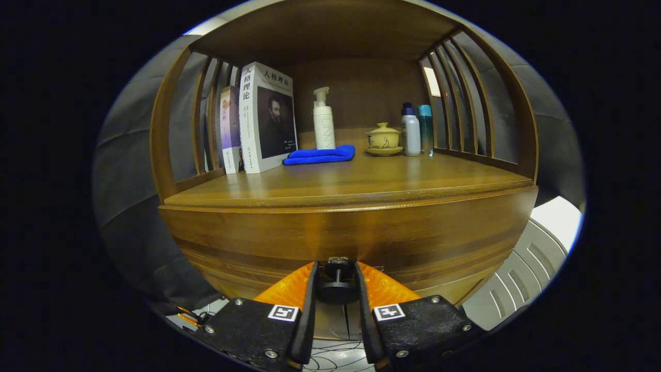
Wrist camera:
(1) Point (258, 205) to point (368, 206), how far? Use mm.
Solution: Around 89 millimetres
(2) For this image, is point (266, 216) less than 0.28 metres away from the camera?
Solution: Yes
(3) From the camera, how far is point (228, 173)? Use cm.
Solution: Around 32.0 centimetres
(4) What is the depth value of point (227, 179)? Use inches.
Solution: Around 10.0 inches
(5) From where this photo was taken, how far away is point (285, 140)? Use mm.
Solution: Around 356 millimetres
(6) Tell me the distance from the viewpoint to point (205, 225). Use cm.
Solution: Around 13.8 centimetres
